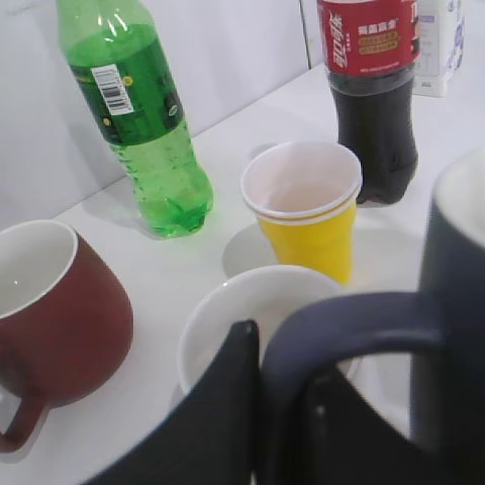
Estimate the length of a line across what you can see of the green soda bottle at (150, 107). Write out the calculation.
Actual size ≈ 5.8 cm
Endpoints: (98, 126), (179, 97)
Apparent size = √((179 − 98)² + (126 − 97)²) = 86 px
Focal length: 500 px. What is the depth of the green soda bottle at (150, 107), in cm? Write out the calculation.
Distance = focal length × actual size / apparent size = 500 × 5.8 / 86 = 33.7 cm
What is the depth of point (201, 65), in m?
0.489
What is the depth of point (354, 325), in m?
0.085
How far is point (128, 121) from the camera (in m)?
0.329
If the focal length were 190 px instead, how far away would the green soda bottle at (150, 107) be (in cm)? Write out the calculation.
Distance = focal length × actual size / apparent size = 190 × 5.8 / 86 = 12.8 cm
